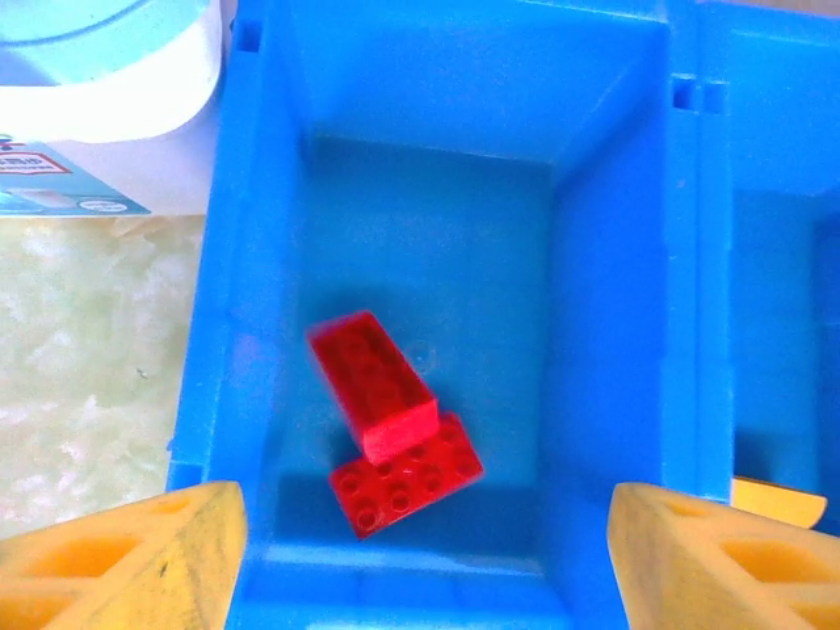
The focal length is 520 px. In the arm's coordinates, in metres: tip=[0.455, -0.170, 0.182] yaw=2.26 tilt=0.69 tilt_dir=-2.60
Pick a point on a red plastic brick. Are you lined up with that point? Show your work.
Red plastic brick: at (377, 495)
Where the gripper would land if lowered straight down: (394, 437)
Gap right in the picture ~ -0.006 m
Gap up in the picture ~ -0.026 m
Picture right, in the arm's axes = (cos(yaw), sin(yaw)) = (cos(2.26), sin(2.26)) = (-0.636, 0.772)
Picture up, in the arm's axes = (-sin(yaw), cos(yaw)) = (-0.772, -0.636)
Move = gap right * picture right + gap up * picture up = -0.006 * (-0.636, 0.772) + (-0.026) * (-0.772, -0.636) = (0.024, 0.012) m
New position = tip + move = (0.455, -0.170) + (0.024, 0.012) = (0.479, -0.158) m
Distance to move = sqrt(0.024**2 + 0.012**2) = 0.027 m
Lined up (within 0.02 m)? 0.027 >= 0.02, so no
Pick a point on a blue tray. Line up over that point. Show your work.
Blue tray: at (570, 200)
Where the gripper would land if lowered straight down: (394, 437)
Gap right in the picture ~ 0.084 m
Gap up in the picture ~ 0.112 m
Picture right, in the arm's axes = (cos(yaw), sin(yaw)) = (cos(2.26), sin(2.26)) = (-0.636, 0.772)
Picture up, in the arm's axes = (-sin(yaw), cos(yaw)) = (-0.772, -0.636)
Move = gap right * picture right + gap up * picture up = 0.084 * (-0.636, 0.772) + 0.112 * (-0.772, -0.636) = (-0.140, -0.006) m
New position = tip + move = (0.455, -0.170) + (-0.140, -0.006) = (0.315, -0.176) m
Distance to move = sqrt((-0.140)**2 + (-0.006)**2) = 0.140 m
Lined up before moving (within 0.02 m)? 0.140 >= 0.02, so no
